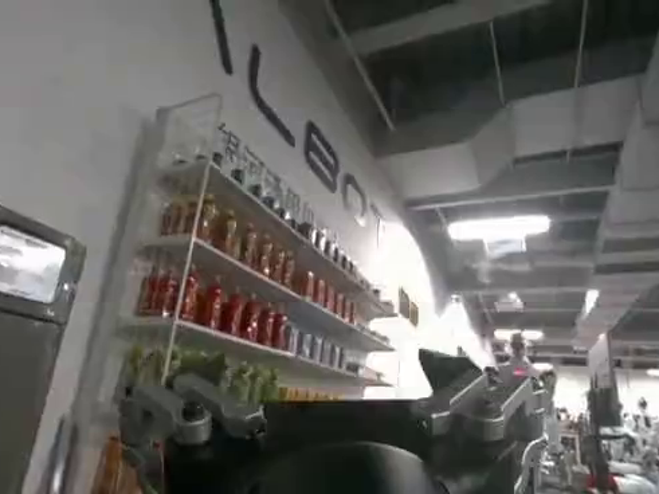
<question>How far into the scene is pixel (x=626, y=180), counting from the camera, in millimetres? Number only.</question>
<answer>4813</answer>
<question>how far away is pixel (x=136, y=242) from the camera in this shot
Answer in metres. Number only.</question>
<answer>1.712</answer>
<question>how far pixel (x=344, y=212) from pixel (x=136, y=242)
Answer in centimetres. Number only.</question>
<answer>260.3</answer>
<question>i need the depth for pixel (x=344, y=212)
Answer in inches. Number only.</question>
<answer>163.0</answer>
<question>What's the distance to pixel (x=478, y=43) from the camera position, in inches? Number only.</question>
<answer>178.9</answer>
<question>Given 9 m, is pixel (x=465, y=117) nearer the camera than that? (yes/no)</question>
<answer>Yes.</answer>
